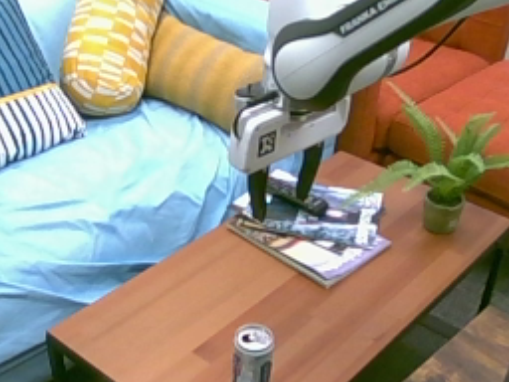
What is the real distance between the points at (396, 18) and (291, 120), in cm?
27.5
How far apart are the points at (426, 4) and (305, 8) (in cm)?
20.3
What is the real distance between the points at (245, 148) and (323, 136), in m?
0.148
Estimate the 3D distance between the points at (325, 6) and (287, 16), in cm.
4.5
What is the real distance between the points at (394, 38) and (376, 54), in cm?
2.6
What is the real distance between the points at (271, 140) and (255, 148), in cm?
2.8
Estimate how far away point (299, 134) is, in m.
1.042
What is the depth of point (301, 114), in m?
1.008
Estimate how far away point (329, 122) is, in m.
1.075
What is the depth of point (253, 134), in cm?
97.8
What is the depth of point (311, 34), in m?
0.821
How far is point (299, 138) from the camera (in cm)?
104.6
